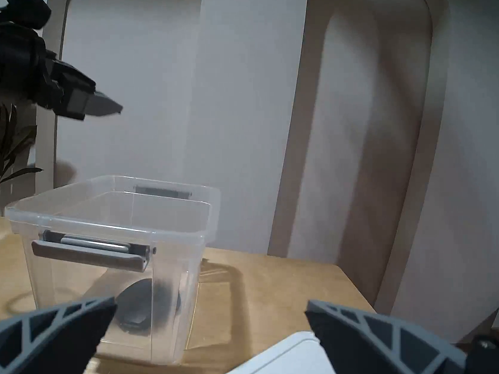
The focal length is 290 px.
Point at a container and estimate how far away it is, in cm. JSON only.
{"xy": [120, 237], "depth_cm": 23.7}
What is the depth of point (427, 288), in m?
1.56
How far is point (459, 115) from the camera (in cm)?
133.7
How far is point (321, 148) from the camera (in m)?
1.61
